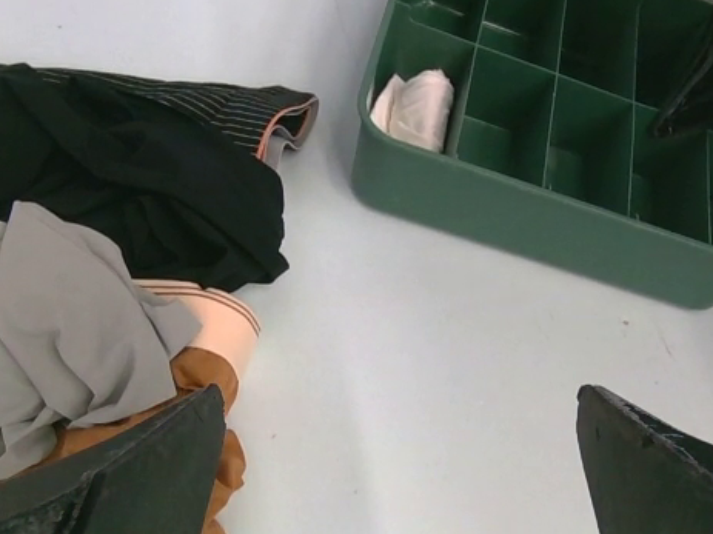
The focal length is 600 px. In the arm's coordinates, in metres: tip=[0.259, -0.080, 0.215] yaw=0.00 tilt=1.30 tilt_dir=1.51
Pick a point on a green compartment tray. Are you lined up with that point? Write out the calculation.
Green compartment tray: at (545, 114)
Going straight down, the gripper lands at: (317, 501)
Offset right in the picture ≈ 0.137 m
Offset up in the picture ≈ 0.254 m
Picture right, in the arm's axes = (cos(yaw), sin(yaw)) = (cos(0.00), sin(0.00)) = (1.000, 0.000)
Picture up, in the arm's axes = (-sin(yaw), cos(yaw)) = (0.000, 1.000)
Move = offset right × picture right + offset up × picture up = 0.137 × (1.000, 0.000) + 0.254 × (0.000, 1.000) = (0.137, 0.254) m
Target = tip + move = (0.259, -0.080) + (0.137, 0.254) = (0.396, 0.174) m
Distance to move = √(0.137² + 0.254²) = 0.289 m
Lined up (within 0.02 m)? 0.289 ≥ 0.02, so no
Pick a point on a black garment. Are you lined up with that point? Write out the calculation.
Black garment: at (120, 165)
Going straight down, the gripper lands at: (317, 501)
Offset right in the picture ≈ -0.120 m
Offset up in the picture ≈ 0.161 m
Picture right, in the arm's axes = (cos(yaw), sin(yaw)) = (cos(0.00), sin(0.00)) = (1.000, 0.000)
Picture up, in the arm's axes = (-sin(yaw), cos(yaw)) = (0.000, 1.000)
Move = offset right × picture right + offset up × picture up = -0.120 × (1.000, 0.000) + 0.161 × (0.000, 1.000) = (-0.120, 0.161) m
Target = tip + move = (0.259, -0.080) + (-0.120, 0.161) = (0.139, 0.081) m
Distance to move = √((-0.120)² + 0.161²) = 0.201 m
Lined up (within 0.02 m)? 0.201 ≥ 0.02, so no
